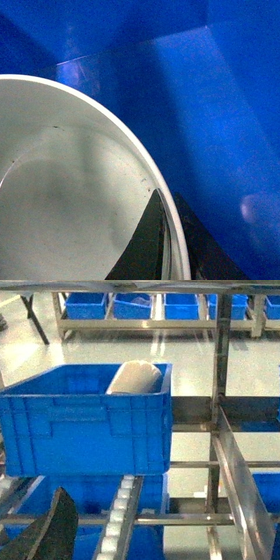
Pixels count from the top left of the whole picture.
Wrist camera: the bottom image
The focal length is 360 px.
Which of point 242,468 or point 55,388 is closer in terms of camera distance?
point 242,468

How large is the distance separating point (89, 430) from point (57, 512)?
1.919 ft

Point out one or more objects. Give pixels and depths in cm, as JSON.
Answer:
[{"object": "roller track", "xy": [114, 535], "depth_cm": 53.9}, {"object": "smaller blue bin", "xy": [83, 422], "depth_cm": 66.6}]

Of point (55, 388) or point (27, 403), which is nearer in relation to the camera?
point (27, 403)

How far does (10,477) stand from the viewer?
74.1 centimetres

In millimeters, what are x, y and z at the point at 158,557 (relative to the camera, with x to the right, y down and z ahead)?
(53, 381, 978)

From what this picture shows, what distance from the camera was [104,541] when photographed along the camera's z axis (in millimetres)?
519

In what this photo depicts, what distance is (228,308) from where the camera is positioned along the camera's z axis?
0.918 meters

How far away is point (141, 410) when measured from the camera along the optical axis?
0.653m

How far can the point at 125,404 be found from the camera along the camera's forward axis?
0.649 m

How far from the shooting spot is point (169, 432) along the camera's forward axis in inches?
30.80

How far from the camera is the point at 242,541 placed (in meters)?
0.563

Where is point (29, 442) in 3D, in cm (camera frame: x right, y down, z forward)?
(-19.9, 4.2, 69.2)

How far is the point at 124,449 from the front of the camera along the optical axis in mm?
682

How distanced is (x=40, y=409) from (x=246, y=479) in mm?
386

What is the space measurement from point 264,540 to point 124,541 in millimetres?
207

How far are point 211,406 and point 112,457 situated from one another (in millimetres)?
477
